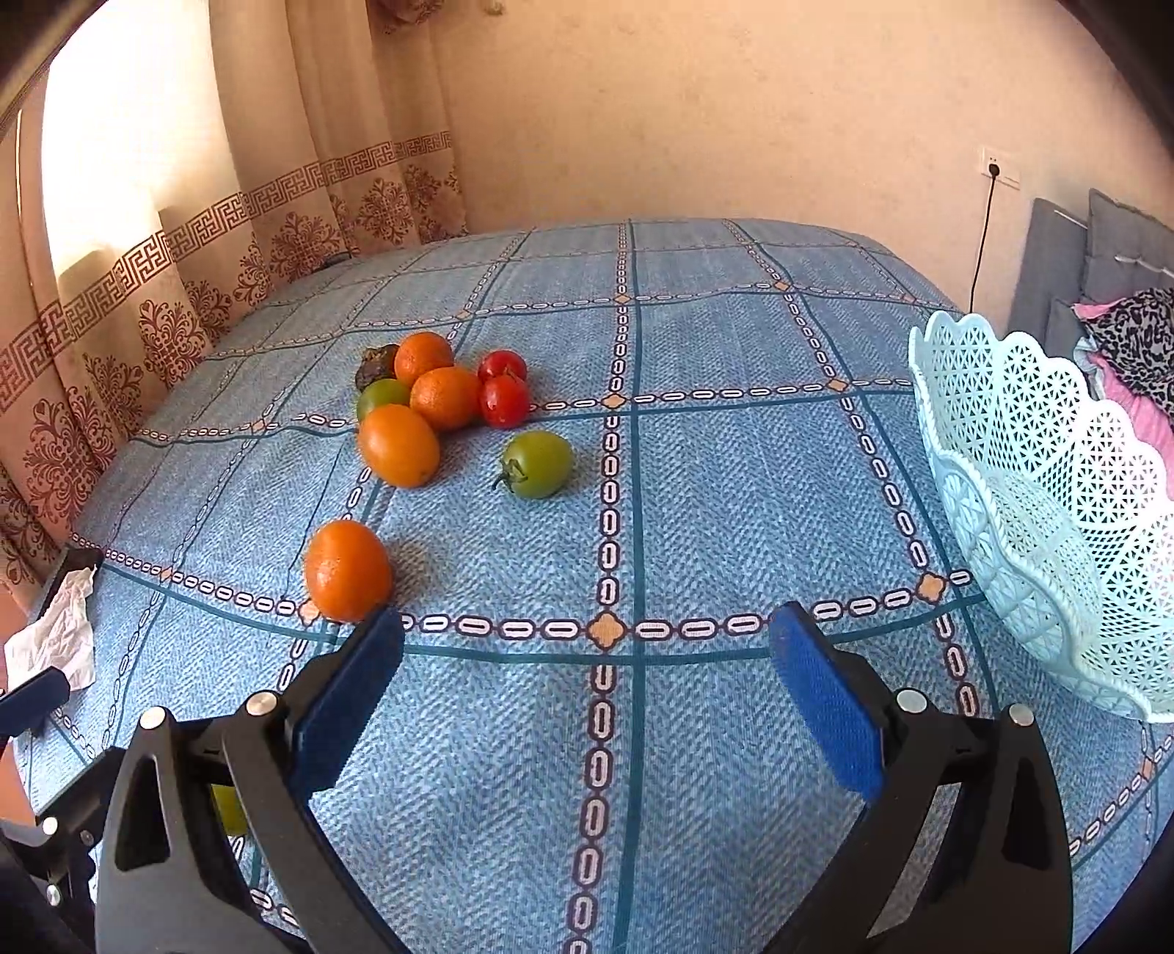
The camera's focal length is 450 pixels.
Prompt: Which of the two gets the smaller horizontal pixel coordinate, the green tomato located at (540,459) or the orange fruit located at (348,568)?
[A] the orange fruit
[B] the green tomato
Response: [A] the orange fruit

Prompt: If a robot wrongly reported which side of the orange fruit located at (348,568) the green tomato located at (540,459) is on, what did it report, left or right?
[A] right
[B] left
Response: [B] left

